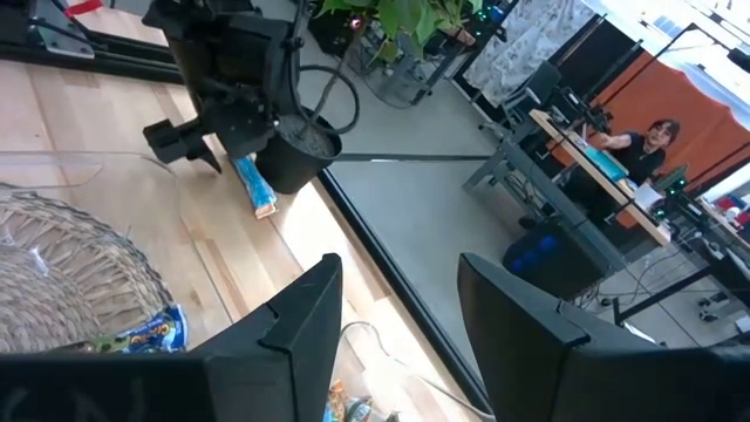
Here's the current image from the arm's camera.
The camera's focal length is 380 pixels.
Which side would I find the plant pot at (x=299, y=152) on relative to my fingers, left or right?
Options: left | right
left
The plant pot at (x=299, y=152) — how far ahead of the fingertips along the approach axis?
Options: 41.2 cm | 80.5 cm
41.2 cm
